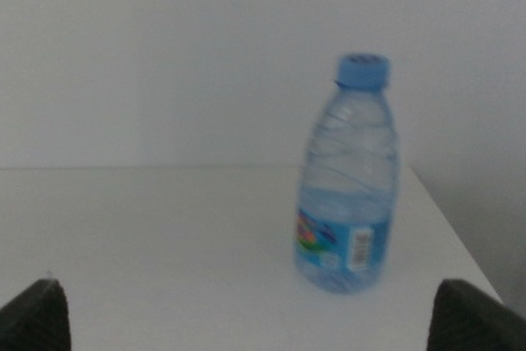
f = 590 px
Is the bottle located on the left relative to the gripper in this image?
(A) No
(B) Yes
(A)
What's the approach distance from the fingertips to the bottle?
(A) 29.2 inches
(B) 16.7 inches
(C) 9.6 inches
(C)
